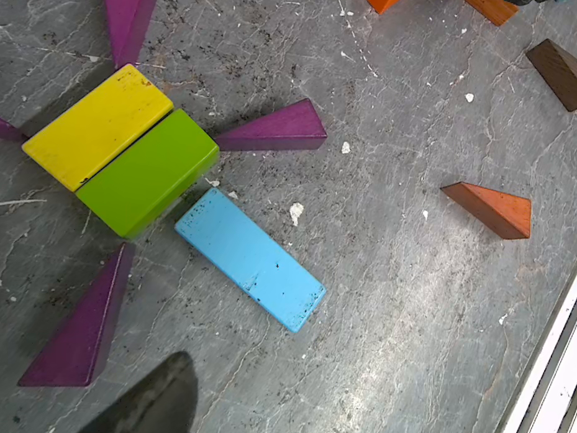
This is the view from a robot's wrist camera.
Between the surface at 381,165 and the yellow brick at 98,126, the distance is six inches.
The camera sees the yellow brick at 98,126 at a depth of nine inches.
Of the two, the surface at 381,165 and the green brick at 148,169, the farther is the surface at 381,165.
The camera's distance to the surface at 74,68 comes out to ten inches.
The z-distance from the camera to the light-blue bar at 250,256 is ten inches.
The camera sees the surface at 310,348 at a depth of ten inches.
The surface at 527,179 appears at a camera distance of twelve inches.
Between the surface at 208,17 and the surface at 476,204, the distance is eight inches.
